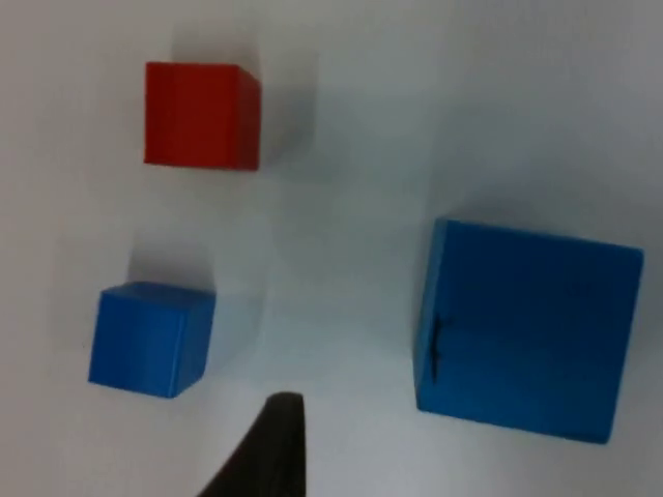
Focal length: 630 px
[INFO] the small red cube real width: 42 millimetres
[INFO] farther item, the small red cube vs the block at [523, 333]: The small red cube
